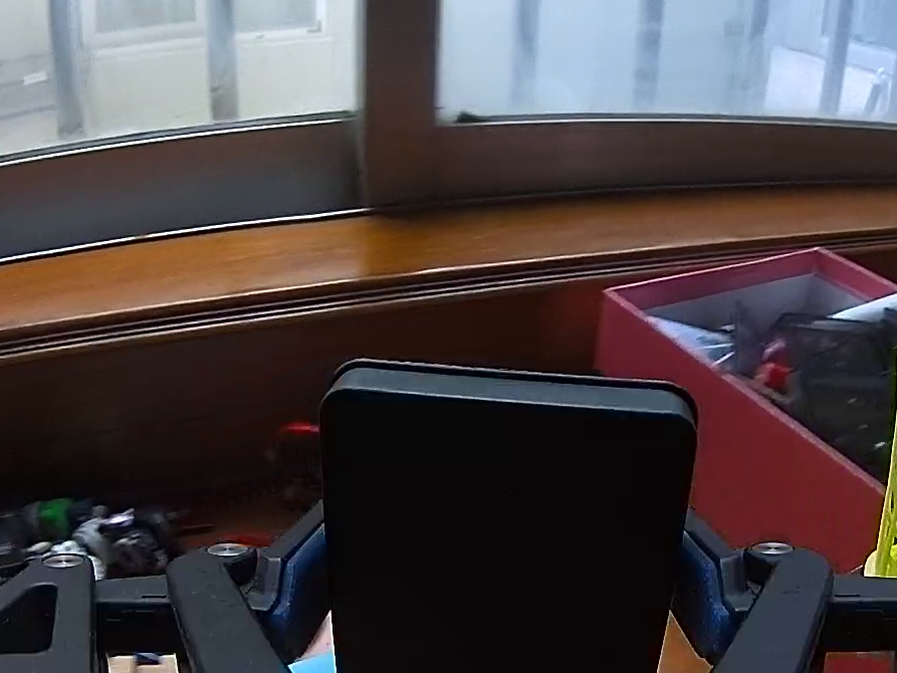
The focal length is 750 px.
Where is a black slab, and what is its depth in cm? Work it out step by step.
Location: (503, 541)
Opposite edges: (326, 545), (682, 534)
Span in the image = √((682 - 326)² + (545 - 534)²) = 356 px
Physical span ≈ 5.9 cm
Depth = focal length · physical span / span in the image = 750 · 5.9 / 356 = 12.4 cm
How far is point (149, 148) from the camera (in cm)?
40.4
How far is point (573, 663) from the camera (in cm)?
12.1
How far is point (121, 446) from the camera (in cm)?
32.4
